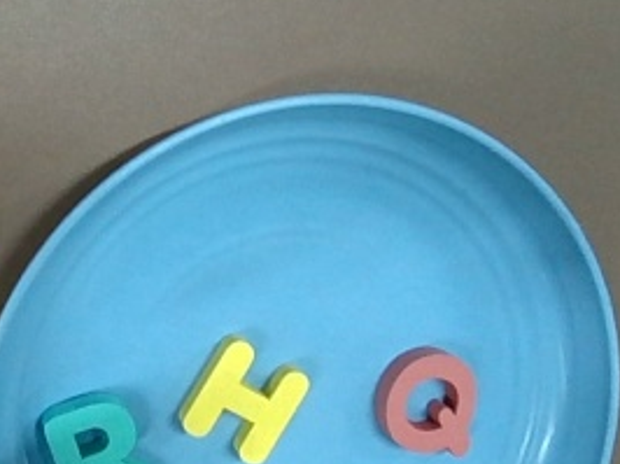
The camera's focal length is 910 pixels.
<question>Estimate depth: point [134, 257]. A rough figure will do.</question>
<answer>about 10 in</answer>
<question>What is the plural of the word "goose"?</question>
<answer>Geese</answer>
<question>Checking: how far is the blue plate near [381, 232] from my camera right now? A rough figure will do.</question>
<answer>about 11 in</answer>
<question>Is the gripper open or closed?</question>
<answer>Can't tell, no gripper is visible</answer>
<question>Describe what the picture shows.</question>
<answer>A round blue plate on a brownish surface holds three chunky letters: a teal R that is partly cut off, a yellow H and a reddish-pink Q.</answer>
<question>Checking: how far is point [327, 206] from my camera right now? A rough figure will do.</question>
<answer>about 11 in</answer>
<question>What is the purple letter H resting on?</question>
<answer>The letter H is yellow, not purple, and it is resting on a blue plate.</answer>
